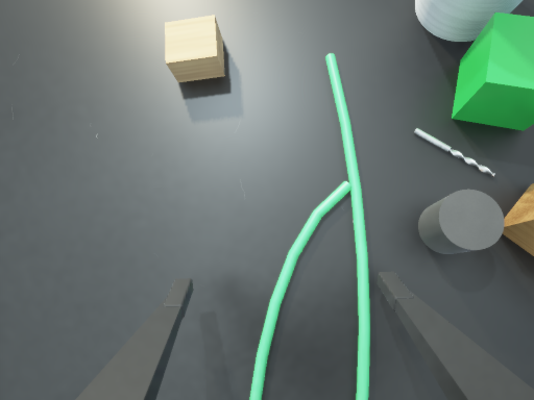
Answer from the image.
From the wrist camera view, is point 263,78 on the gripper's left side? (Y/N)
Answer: Y
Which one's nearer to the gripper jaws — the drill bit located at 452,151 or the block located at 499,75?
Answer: The drill bit
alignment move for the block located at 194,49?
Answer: Left 5.2 cm and up 11.7 cm
